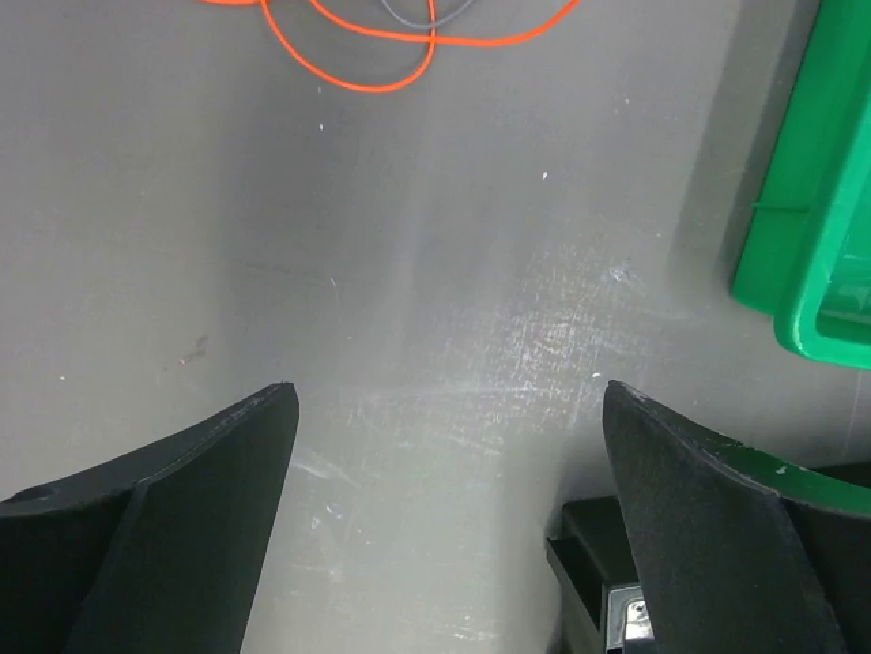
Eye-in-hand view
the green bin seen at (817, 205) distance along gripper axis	9.8 centimetres
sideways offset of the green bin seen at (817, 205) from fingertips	Right: 15.2 centimetres
